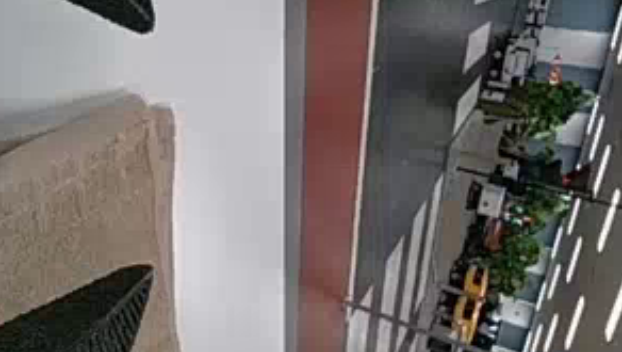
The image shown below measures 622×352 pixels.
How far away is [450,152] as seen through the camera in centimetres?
663.1

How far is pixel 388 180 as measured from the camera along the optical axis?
4.17 meters

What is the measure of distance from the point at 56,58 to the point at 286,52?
189.7cm

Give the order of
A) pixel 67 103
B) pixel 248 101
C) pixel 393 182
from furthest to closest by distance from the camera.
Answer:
pixel 393 182 > pixel 248 101 > pixel 67 103

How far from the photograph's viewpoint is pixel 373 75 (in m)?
3.22

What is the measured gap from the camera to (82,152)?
297 millimetres

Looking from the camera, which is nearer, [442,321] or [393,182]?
[393,182]

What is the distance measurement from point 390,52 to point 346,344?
2.57 metres

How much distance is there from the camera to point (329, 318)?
369.0 cm

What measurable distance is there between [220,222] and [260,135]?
0.329 ft

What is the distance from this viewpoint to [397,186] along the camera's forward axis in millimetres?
4516

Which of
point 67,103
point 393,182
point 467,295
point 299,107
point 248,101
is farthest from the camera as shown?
point 467,295

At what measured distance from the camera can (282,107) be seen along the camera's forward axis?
1.700ft

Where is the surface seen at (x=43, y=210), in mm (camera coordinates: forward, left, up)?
(288, 161, -20)

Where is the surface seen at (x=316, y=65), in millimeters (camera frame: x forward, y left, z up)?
(2419, -31, 588)

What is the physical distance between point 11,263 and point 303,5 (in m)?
2.05

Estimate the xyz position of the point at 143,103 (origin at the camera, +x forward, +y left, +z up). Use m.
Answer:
(0.340, 0.121, 0.053)

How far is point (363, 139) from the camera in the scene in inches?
131.72

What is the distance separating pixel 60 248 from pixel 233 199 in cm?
19.9

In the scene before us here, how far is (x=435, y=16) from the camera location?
168.67 inches

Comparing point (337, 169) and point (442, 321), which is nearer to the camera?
point (337, 169)

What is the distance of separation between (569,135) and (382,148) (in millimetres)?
12086
